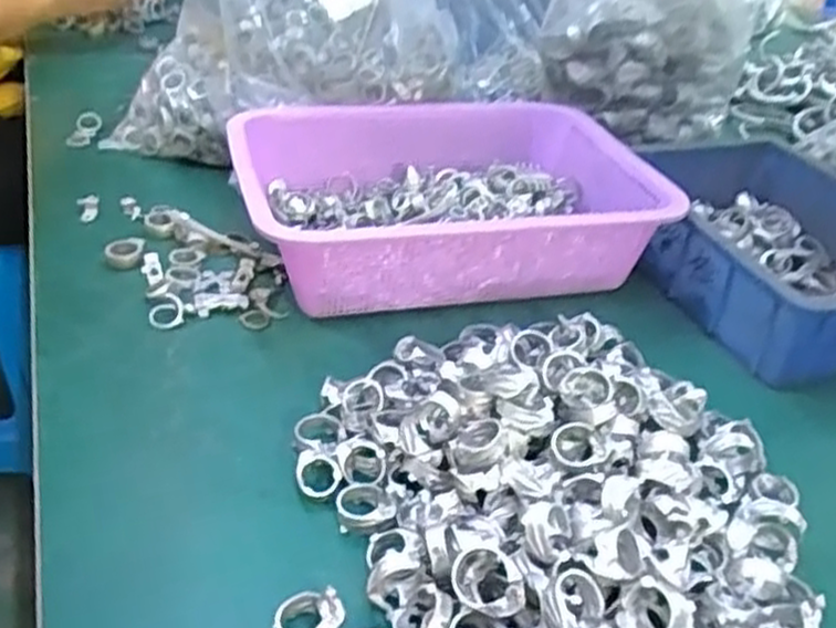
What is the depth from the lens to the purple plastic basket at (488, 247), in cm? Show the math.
Opposite edges: (247, 212), (688, 203)
Real span parallel to the image plane ≈ 33.9 cm
Span in pixels = √((688 - 247)² + (212 - 203)²) = 441 px
Focal length ≈ 830 px
Distance from the camera = focal length × real span / span in pixels = 830 × 33.9 / 441 = 63.8 cm
